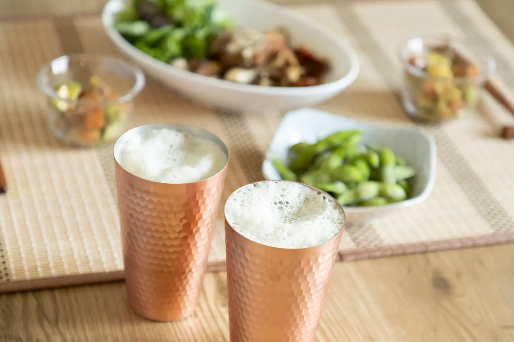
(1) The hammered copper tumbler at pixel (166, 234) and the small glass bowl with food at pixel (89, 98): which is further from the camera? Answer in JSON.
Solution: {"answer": "small glass bowl with food"}
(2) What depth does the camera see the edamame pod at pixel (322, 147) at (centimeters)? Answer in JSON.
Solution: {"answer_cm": 79.7}
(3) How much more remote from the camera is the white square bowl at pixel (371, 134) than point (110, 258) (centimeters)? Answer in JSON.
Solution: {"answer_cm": 11.6}
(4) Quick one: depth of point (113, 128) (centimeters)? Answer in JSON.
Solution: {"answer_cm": 83.0}
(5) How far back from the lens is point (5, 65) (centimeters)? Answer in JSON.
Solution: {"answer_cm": 92.0}
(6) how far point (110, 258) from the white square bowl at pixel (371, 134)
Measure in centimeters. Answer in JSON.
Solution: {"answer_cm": 25.8}
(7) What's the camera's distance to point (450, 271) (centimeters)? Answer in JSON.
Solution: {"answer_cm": 74.4}
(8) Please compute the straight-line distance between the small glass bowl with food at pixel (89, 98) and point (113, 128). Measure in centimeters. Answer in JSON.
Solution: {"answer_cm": 3.4}
